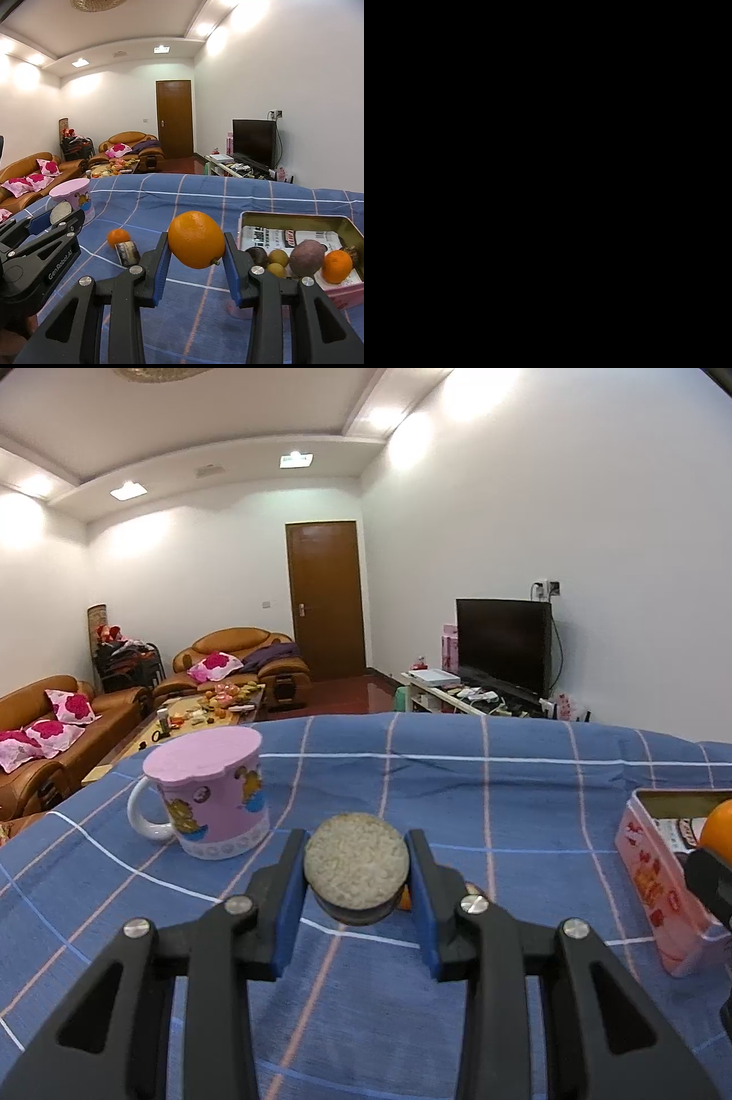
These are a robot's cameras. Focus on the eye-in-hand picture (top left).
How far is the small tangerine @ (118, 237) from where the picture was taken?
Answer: 0.24 m
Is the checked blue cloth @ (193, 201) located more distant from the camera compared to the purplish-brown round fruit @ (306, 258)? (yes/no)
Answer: yes
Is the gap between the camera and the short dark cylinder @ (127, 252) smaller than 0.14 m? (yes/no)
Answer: no
